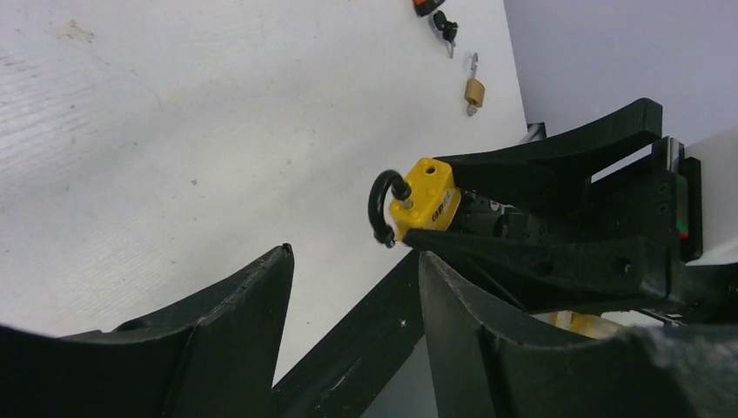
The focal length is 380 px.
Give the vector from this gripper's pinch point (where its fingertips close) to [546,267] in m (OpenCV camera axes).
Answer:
(0.088, 0.008, 0.025)

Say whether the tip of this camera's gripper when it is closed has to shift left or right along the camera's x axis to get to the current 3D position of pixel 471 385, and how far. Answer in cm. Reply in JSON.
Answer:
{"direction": "right", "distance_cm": 2.5}

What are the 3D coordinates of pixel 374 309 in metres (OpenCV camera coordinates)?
(0.010, 0.122, 0.482)

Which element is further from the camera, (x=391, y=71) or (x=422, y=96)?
(x=422, y=96)

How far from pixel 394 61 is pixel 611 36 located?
38.4 centimetres

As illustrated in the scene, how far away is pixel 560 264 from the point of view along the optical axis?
16.8cm

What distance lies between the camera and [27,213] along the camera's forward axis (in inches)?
9.87

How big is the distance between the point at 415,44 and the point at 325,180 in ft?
0.729

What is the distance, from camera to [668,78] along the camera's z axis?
0.567m

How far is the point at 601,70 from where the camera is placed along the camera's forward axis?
0.619 m

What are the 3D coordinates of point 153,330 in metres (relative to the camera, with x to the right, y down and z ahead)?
(-0.040, 0.022, 0.070)

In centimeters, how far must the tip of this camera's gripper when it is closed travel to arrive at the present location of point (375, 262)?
33.1

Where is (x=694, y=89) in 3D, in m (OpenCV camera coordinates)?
(0.489, -0.185, 0.555)

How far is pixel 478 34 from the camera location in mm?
571

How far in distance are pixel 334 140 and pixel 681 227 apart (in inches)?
12.65

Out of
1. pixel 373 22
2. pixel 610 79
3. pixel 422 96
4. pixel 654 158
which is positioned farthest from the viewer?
pixel 610 79

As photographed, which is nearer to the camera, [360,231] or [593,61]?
[360,231]

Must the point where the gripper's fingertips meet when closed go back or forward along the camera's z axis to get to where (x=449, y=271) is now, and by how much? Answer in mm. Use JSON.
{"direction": "back", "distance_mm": 32}

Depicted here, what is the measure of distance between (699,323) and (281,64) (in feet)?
1.190

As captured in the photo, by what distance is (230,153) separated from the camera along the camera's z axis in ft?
1.110

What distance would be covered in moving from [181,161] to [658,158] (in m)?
0.321

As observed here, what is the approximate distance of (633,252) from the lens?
0.478 ft

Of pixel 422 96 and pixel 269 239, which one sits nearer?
pixel 269 239

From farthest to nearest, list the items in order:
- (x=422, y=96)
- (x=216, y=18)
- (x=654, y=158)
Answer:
(x=422, y=96), (x=216, y=18), (x=654, y=158)

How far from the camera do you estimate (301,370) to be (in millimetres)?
416

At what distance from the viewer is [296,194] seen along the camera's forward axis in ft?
1.276

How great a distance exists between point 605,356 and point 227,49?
36.1 centimetres
